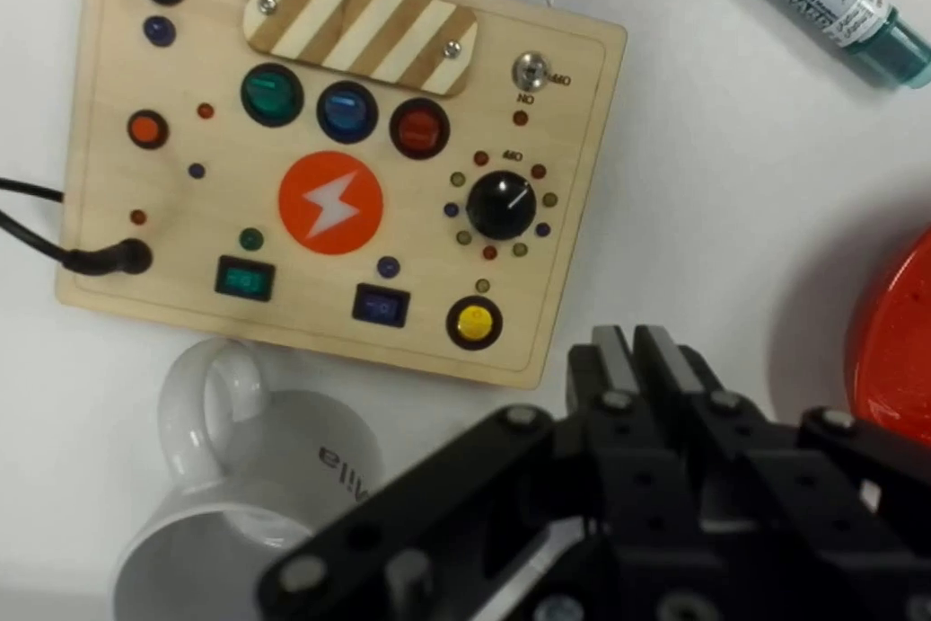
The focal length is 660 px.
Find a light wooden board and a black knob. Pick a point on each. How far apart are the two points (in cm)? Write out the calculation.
Light wooden board: at (136, 75), depth ~ 24.0 cm
Black knob: at (500, 201), depth ~ 24.6 cm
Offset across the image ~ 13.9 cm
Depth offset = 24.6 - 24.0 = 0.6 cm
Straight-line distance = sqrt(offset across the image**2 + depth offset**2) = sqrt(13.9**2 + 0.6**2) = 13.9 cm
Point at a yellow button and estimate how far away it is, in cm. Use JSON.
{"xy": [476, 321], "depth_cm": 26.5}
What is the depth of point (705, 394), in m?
0.13
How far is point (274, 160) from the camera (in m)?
0.25
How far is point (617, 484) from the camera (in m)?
0.10
